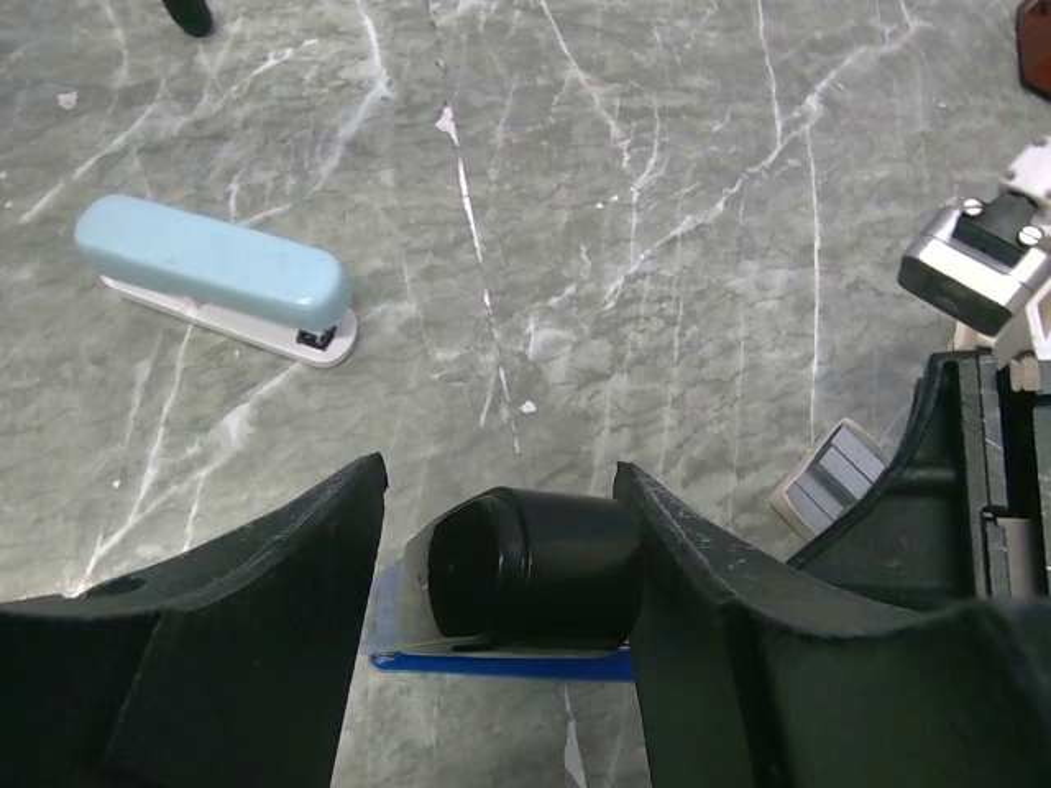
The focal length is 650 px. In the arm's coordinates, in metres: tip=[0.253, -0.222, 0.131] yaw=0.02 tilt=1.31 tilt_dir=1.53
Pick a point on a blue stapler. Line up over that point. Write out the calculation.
Blue stapler: pixel (268, 291)
Where the gripper would land: (440, 560)
Offset right in the picture ≈ -0.073 m
Offset up in the picture ≈ 0.082 m
Picture right, in the arm's axes = (cos(yaw), sin(yaw)) = (cos(0.02), sin(0.02)) = (1.000, 0.020)
Picture up, in the arm's axes = (-sin(yaw), cos(yaw)) = (-0.020, 1.000)
Move = offset right * picture right + offset up * picture up = -0.073 * (1.000, 0.020) + 0.082 * (-0.020, 1.000) = (-0.075, 0.081) m
Target = tip + move = (0.253, -0.222) + (-0.075, 0.081) = (0.178, -0.141) m
Distance to move = sqrt((-0.075)^2 + 0.081^2) = 0.110 m
Lined up before the move (within 0.02 m)? 0.110 >= 0.02, so no
